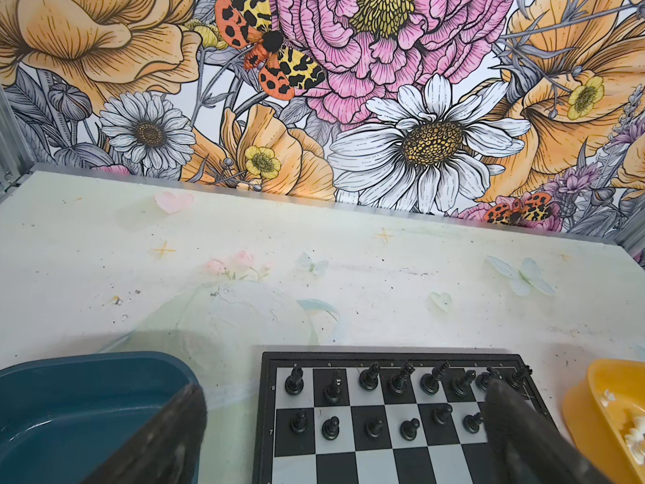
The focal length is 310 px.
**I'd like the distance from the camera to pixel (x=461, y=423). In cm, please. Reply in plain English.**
The distance between the lens and pixel (x=461, y=423) is 31.9 cm.

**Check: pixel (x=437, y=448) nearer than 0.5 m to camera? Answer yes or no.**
yes

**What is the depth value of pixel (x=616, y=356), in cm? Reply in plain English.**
The distance from the camera to pixel (x=616, y=356) is 44.1 cm.

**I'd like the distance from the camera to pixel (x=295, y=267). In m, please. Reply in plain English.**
The distance from the camera to pixel (x=295, y=267) is 0.448 m.

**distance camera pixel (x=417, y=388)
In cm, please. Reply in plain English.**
Along the camera's viewing axis, pixel (x=417, y=388) is 33.6 cm out.

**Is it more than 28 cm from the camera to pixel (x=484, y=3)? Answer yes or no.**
yes

